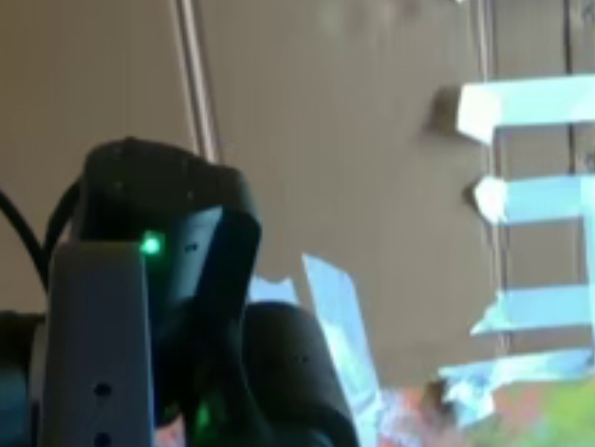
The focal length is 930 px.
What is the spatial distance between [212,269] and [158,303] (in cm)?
2.5

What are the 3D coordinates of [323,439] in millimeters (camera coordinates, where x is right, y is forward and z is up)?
(8, 381, -86)

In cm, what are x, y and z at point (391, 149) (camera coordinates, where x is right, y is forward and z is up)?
(9.6, 103.9, 8.0)

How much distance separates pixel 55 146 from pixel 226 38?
215mm

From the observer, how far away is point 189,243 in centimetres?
34.0

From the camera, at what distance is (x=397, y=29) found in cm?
99.2

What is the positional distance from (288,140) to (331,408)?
0.65 m

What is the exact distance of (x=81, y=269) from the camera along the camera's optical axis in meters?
0.08

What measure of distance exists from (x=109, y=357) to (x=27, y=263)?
3.206 ft

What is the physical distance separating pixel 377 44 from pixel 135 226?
0.71 meters

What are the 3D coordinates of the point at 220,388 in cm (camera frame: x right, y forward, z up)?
(-3.2, 37.5, -6.6)

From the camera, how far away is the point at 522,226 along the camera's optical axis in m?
1.10

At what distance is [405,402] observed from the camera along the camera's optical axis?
1158mm

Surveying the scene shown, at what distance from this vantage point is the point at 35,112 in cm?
95.4

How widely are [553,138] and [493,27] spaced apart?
14.4 cm

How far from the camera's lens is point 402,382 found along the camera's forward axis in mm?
1147

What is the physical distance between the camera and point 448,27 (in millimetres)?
1001

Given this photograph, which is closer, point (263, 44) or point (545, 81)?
point (263, 44)

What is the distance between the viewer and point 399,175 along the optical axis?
105.0cm
